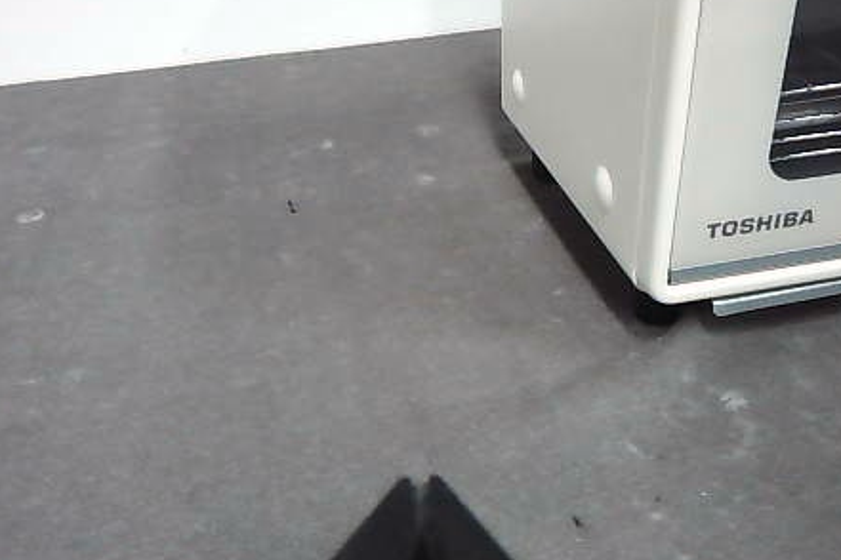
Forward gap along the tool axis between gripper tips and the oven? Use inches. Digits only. 7.2
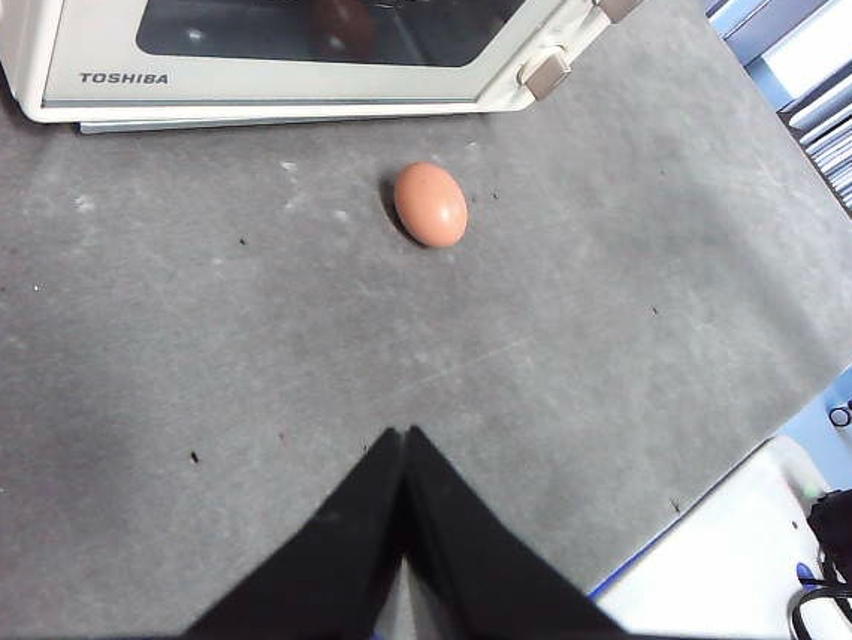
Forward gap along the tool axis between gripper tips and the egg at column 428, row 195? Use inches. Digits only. 12.5
